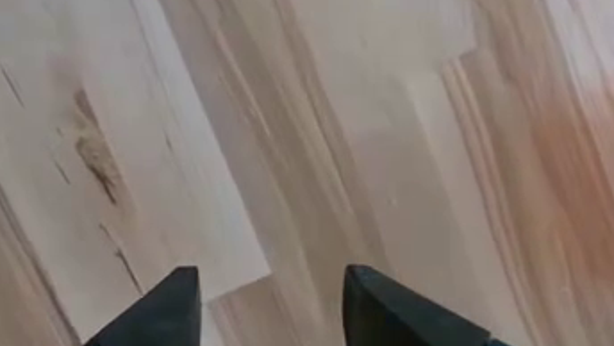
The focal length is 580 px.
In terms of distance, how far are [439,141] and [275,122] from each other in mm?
76

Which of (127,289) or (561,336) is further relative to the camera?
(561,336)

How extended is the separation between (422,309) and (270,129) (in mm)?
178

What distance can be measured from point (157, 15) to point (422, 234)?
6.03 inches

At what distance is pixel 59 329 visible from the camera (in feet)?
0.77

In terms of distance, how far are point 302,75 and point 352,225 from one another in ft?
0.23

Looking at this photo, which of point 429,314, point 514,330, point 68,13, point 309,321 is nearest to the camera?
point 429,314

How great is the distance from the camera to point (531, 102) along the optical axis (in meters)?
0.29

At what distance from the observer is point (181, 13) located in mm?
247

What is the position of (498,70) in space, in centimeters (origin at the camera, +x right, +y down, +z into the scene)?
(8.7, -4.7, 28.2)

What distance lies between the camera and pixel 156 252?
24.4cm

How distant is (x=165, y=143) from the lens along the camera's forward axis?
0.806ft

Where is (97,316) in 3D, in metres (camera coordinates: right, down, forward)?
(-0.091, 0.062, 0.238)

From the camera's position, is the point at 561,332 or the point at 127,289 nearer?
the point at 127,289

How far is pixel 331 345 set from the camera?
0.863 ft

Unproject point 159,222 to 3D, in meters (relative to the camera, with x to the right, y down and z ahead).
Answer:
(-0.064, 0.021, 0.245)

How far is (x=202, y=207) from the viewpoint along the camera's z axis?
249 mm

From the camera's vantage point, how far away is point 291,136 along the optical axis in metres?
0.26

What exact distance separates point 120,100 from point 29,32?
47 millimetres

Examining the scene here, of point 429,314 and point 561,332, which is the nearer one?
point 429,314

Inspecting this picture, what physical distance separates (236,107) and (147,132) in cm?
4.0

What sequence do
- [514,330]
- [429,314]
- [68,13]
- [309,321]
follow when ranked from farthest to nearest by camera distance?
[514,330] > [309,321] > [68,13] > [429,314]

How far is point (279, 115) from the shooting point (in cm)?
25.8
